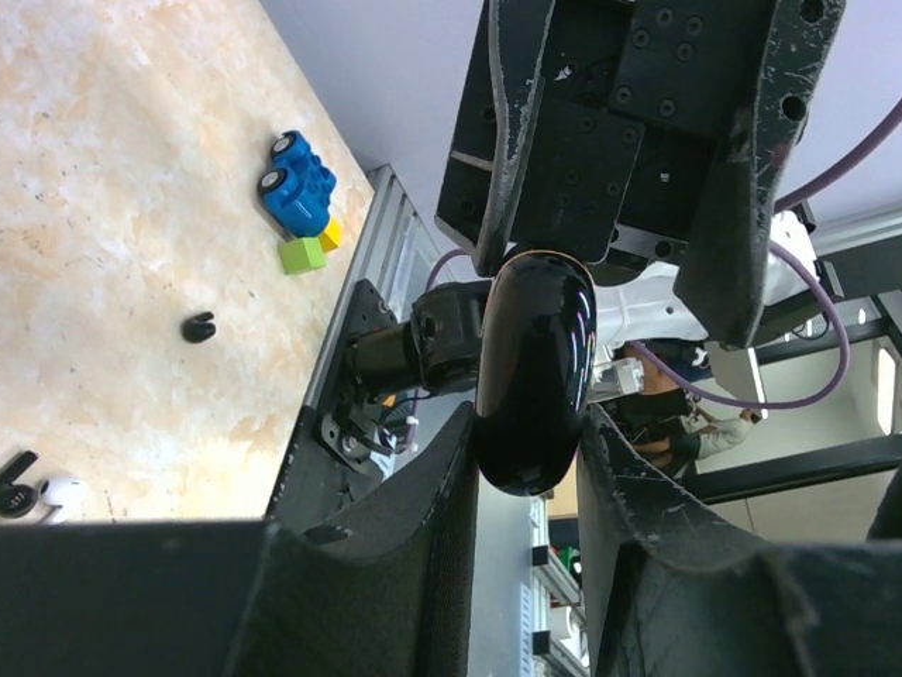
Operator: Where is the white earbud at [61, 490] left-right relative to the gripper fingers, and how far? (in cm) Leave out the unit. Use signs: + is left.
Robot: 21.8
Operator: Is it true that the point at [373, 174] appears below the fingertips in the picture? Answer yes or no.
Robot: no
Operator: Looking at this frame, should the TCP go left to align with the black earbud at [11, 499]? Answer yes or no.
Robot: yes
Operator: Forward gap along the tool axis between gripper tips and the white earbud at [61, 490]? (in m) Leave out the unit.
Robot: 0.045
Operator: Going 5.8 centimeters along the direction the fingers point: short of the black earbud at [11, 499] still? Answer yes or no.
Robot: no
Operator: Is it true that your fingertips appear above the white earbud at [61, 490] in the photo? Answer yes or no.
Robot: yes
